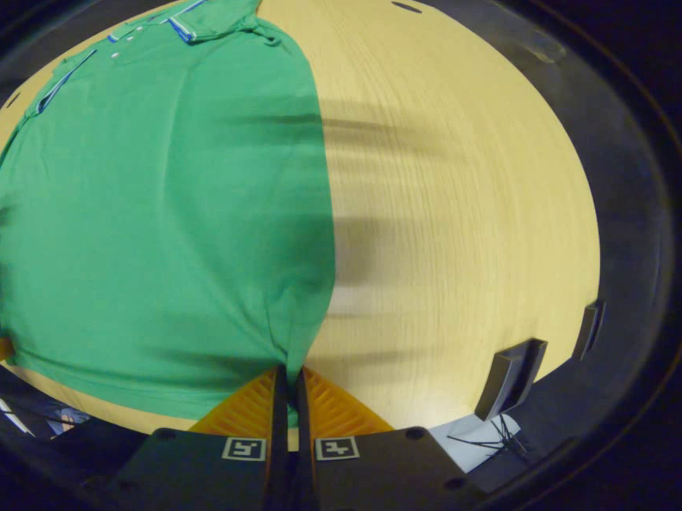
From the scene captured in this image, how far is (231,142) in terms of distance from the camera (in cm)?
12.4

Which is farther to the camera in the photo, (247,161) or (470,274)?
(470,274)

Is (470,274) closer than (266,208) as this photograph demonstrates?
No

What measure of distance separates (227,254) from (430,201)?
0.406 ft

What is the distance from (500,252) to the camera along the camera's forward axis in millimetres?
161

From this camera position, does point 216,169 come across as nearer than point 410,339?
Yes

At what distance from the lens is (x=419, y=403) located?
0.15m

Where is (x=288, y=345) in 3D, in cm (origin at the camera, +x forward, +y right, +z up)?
(12.9, -2.7, -5.6)

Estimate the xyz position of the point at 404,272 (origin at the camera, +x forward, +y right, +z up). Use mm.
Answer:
(144, 37, -11)

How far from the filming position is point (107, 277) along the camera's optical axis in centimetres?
10.6

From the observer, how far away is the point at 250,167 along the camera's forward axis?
12.6cm

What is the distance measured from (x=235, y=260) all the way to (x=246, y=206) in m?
0.03

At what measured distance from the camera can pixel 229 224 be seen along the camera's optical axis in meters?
0.12

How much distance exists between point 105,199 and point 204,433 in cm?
16.2

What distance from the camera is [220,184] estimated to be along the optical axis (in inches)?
4.84

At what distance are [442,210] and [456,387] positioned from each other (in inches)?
5.75

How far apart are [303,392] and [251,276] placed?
7.4cm

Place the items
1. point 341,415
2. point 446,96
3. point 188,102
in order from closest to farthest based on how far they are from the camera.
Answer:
point 341,415 → point 188,102 → point 446,96

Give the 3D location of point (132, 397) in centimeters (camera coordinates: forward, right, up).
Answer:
(10.4, -13.9, -11.7)

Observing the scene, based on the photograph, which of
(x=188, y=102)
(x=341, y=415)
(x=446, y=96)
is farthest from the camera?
(x=446, y=96)

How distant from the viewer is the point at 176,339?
11.6 cm

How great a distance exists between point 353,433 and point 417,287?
97 millimetres

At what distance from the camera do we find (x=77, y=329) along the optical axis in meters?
0.10
